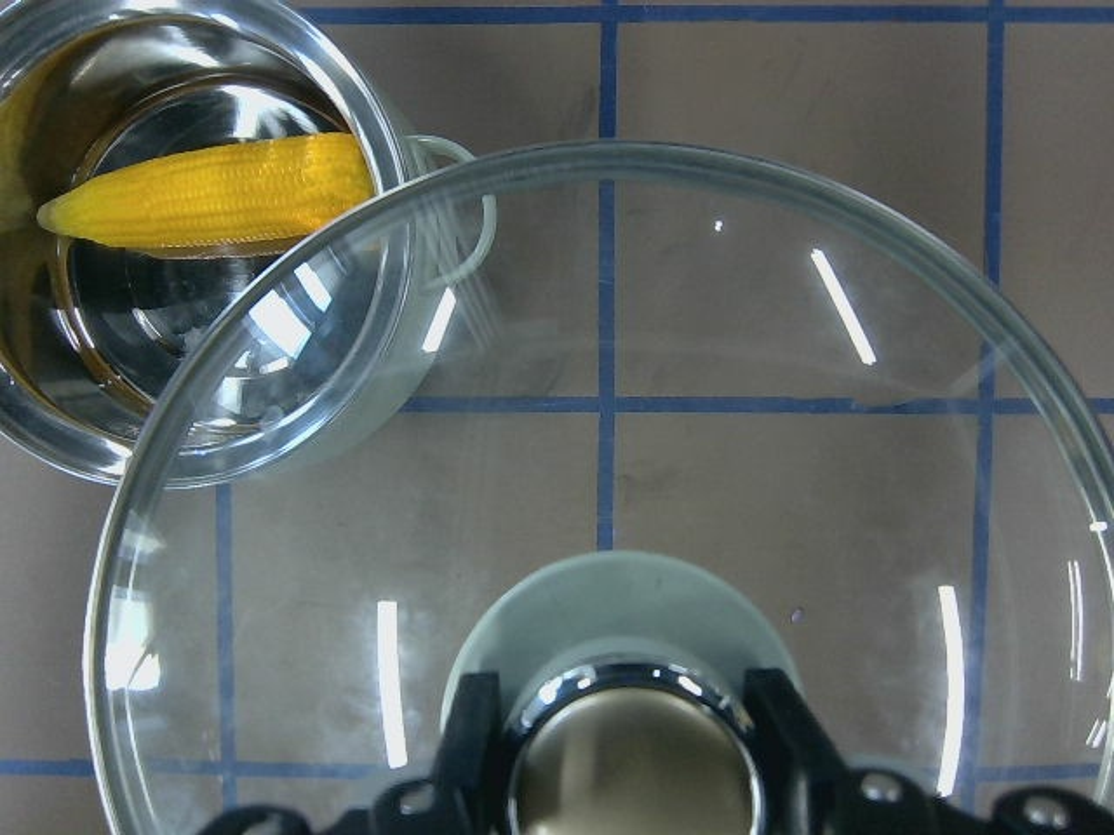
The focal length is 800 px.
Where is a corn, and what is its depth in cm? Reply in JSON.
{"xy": [268, 190], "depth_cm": 40.1}
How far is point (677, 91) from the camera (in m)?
0.490
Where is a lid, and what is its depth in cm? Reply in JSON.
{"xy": [705, 360], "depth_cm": 49.3}
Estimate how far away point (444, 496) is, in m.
0.487
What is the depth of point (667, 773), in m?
0.129
